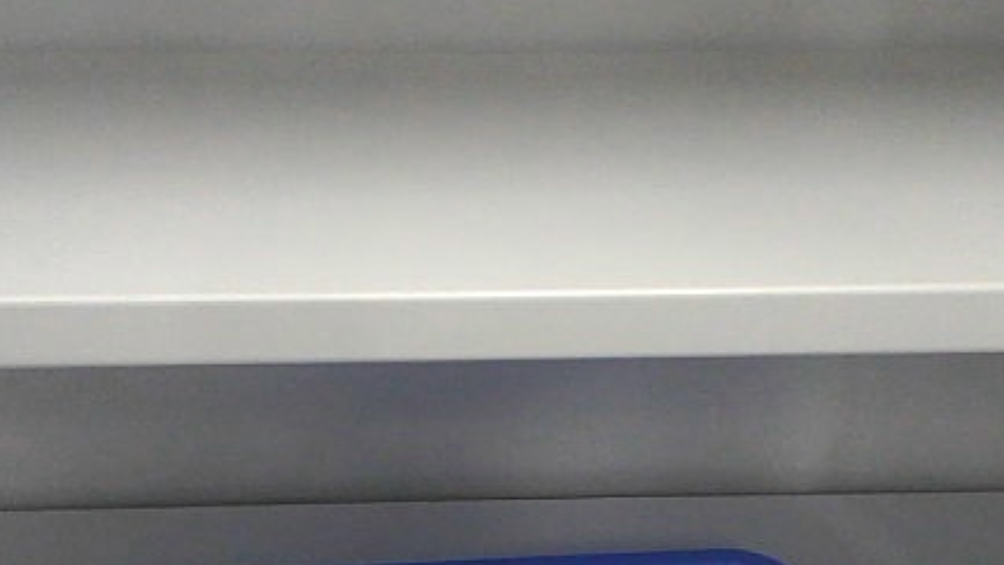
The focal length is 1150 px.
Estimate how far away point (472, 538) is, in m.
0.693
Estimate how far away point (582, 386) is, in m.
0.716
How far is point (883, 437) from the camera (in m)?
0.739
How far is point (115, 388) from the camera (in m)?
0.699
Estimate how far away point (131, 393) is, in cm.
70.0
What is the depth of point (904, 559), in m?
0.677
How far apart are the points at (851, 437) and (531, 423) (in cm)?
20.6
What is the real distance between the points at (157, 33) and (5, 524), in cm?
31.2
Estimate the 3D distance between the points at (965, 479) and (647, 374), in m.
0.227
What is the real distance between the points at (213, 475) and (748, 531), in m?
0.334
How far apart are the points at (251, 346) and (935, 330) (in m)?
0.179
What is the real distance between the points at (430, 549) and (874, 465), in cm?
29.6
